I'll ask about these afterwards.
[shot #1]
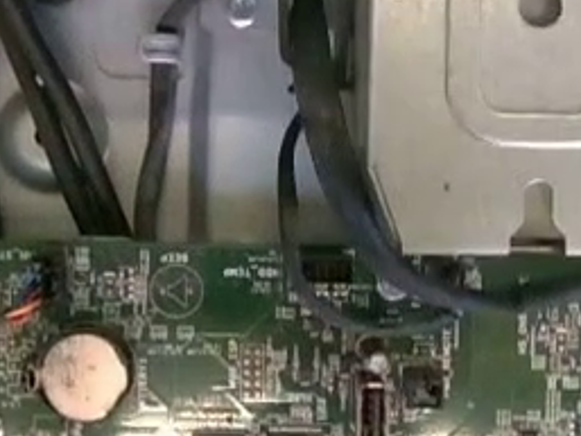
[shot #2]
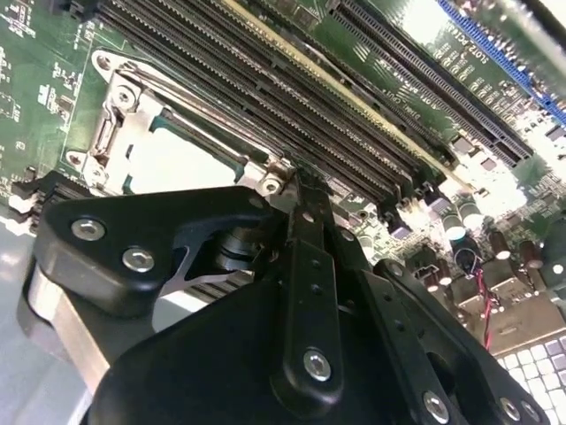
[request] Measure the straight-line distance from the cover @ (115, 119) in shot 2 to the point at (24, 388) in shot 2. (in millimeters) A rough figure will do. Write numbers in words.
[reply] one hundred twenty-eight millimetres
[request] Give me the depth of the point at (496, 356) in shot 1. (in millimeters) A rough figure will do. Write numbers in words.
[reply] two hundred fifteen millimetres
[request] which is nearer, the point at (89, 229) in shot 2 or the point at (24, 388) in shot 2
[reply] the point at (89, 229) in shot 2
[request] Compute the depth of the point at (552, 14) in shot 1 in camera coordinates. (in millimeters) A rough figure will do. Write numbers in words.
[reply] one hundred twenty-seven millimetres
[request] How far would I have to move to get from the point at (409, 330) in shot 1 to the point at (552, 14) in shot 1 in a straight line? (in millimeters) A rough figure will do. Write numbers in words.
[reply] one hundred one millimetres
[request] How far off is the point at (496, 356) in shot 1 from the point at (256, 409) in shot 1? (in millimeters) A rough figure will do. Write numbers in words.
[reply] fifty-seven millimetres
